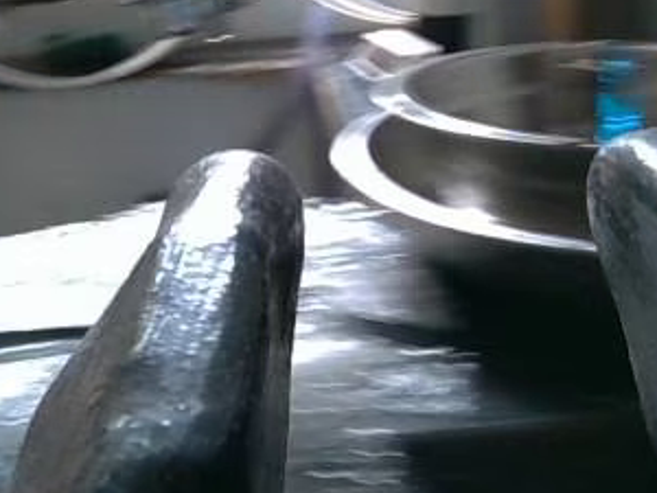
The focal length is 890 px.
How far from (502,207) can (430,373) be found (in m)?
0.069

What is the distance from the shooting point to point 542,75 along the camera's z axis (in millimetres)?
296

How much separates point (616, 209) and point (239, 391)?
0.050m

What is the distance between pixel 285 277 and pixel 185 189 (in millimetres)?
16

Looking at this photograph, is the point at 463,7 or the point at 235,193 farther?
the point at 463,7

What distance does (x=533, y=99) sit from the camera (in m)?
0.294

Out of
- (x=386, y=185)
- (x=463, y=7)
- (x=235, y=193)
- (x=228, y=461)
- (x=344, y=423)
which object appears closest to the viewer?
(x=228, y=461)

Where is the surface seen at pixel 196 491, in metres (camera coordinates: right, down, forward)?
(-0.008, 0.015, 0.056)

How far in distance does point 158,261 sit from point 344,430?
0.350 feet

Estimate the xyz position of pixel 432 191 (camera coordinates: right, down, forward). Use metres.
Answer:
(0.029, -0.016, 0.252)

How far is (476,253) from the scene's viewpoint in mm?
207

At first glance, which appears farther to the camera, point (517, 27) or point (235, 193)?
point (517, 27)

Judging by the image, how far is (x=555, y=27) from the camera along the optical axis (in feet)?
1.516

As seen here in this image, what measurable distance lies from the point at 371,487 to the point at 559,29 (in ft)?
1.156

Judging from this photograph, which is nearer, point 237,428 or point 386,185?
point 237,428

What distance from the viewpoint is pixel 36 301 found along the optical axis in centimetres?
20.4

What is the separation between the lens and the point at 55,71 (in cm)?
63.2

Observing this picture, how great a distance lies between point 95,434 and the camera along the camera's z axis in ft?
0.192

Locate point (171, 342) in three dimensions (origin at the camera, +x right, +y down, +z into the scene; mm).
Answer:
(-11, 7, 63)

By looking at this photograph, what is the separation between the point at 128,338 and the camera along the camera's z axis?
0.212ft

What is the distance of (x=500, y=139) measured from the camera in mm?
231

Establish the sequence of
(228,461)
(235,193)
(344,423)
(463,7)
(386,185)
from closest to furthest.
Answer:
(228,461) < (235,193) < (344,423) < (386,185) < (463,7)
